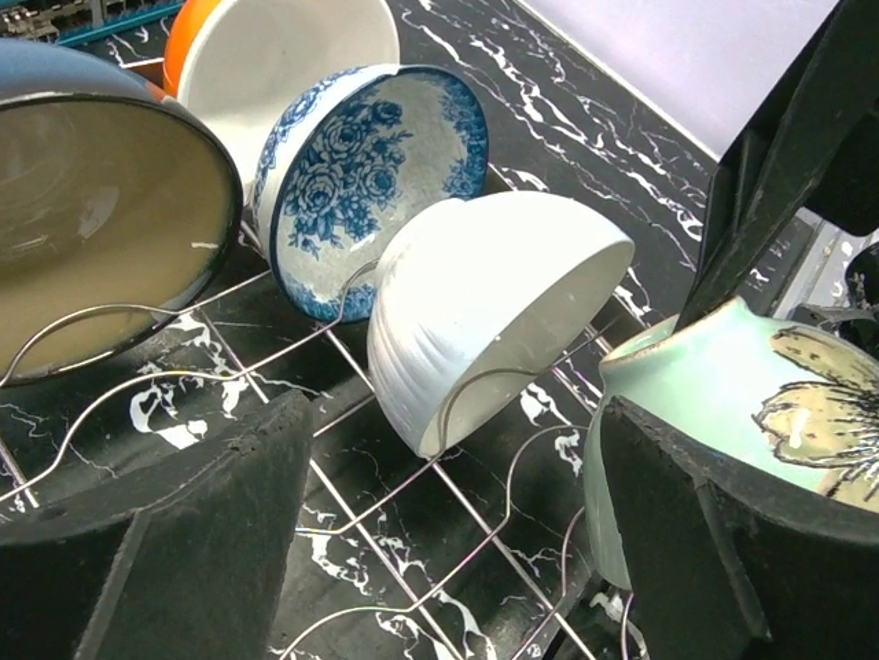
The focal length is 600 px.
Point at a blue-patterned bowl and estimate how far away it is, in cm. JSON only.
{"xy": [375, 147], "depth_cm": 29.4}
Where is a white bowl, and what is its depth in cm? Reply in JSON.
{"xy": [501, 267], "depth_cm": 19.9}
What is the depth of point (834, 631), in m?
0.059
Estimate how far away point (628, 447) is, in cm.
12.6
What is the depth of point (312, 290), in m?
0.276
